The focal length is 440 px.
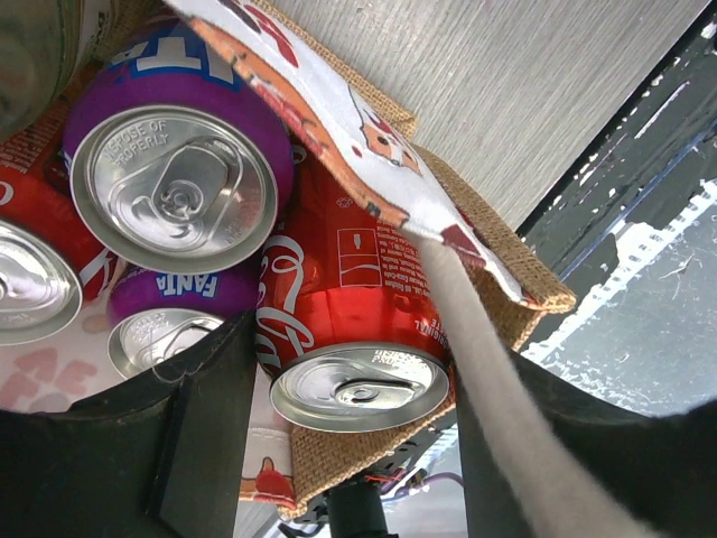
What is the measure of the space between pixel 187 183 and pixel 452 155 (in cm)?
18.1

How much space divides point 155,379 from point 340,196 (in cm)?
8.3

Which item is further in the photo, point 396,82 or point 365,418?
point 396,82

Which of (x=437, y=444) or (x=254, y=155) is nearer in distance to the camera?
(x=254, y=155)

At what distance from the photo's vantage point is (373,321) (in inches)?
4.69

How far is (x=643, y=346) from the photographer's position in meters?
0.442

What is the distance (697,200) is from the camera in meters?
0.321

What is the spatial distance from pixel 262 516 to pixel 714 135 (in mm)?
599

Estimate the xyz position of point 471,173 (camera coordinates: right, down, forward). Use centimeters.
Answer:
(7.0, -6.1, 27.2)

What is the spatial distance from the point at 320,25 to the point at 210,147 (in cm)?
12.2

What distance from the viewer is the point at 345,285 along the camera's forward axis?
124 millimetres

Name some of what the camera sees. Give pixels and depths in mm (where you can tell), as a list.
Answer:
- cream handle [493, 392]
- bag [515, 269]
- red Coca-Cola can [347, 280]: 125 mm

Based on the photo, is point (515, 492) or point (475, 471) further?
point (475, 471)

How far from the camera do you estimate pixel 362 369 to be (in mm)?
125

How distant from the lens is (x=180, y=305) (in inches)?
5.62

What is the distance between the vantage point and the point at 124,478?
6.2 centimetres

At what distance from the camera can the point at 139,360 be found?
0.160 meters

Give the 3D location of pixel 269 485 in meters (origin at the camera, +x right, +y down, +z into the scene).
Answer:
(-0.036, 0.088, 0.178)
